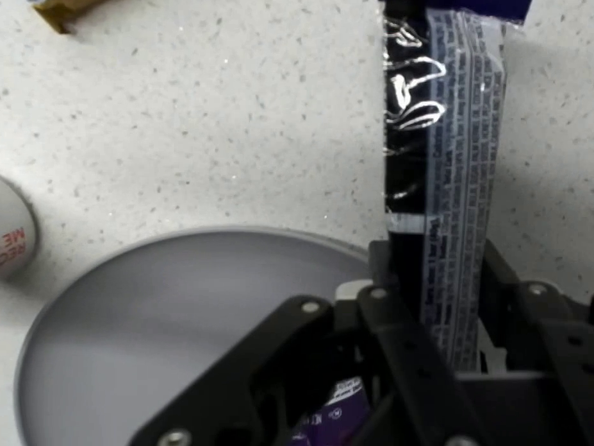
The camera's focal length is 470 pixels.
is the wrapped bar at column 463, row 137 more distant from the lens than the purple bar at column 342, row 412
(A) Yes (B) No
(B)
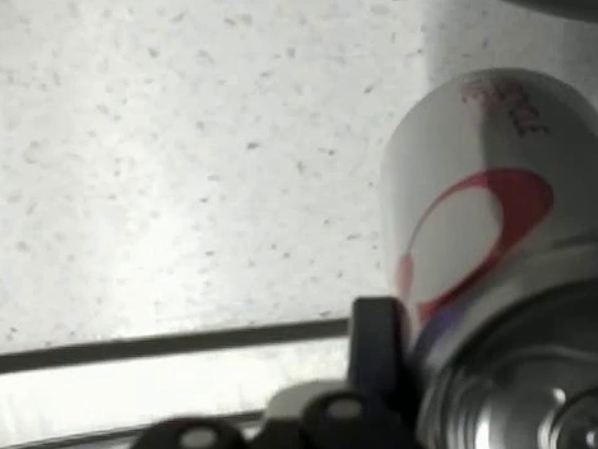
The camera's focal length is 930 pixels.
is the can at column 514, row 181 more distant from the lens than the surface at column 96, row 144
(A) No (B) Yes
(A)
